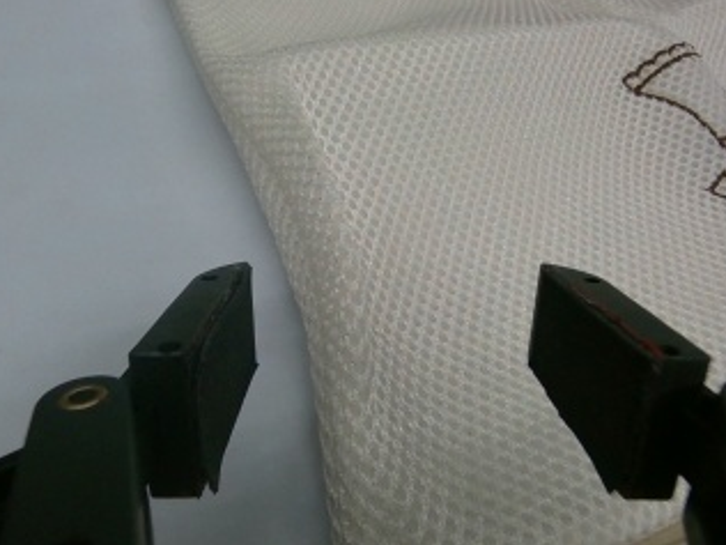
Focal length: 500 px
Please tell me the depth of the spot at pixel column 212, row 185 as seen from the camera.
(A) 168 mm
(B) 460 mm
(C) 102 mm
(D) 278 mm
A
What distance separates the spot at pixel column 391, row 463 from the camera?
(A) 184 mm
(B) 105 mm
B
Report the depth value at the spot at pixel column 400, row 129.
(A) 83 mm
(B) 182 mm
B
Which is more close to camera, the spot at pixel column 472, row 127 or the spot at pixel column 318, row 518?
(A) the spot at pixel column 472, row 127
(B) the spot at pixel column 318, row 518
B
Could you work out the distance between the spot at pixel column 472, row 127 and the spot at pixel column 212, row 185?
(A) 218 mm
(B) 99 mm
B
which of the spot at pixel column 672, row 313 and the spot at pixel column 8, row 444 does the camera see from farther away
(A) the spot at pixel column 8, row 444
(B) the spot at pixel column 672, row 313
B
